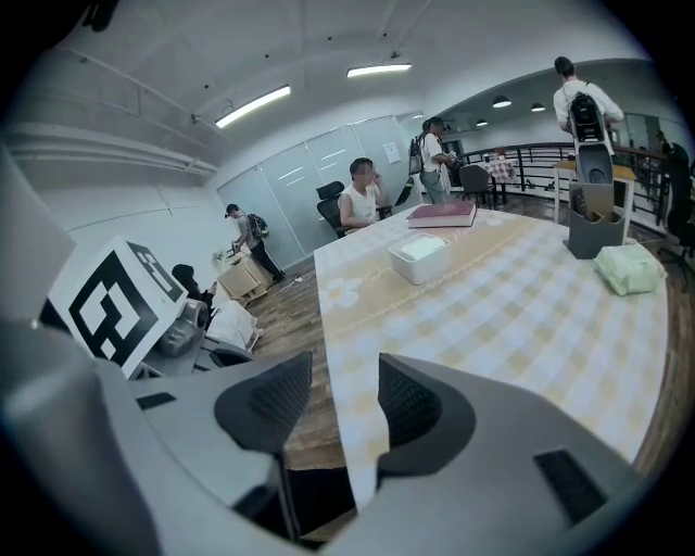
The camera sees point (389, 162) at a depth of 10.9 ft.
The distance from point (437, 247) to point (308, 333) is 4.8 ft.
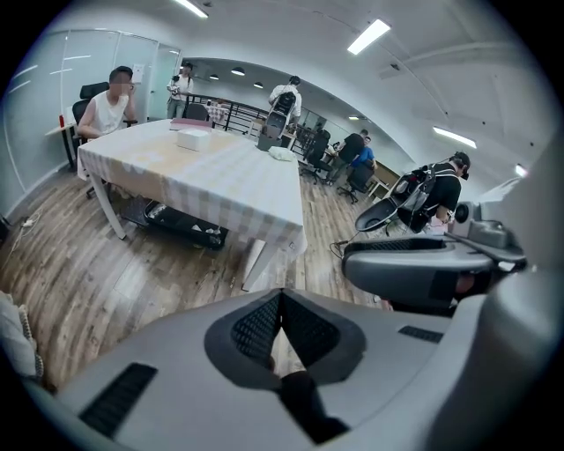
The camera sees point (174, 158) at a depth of 1.4 ft.
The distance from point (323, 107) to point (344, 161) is 8.9 ft.
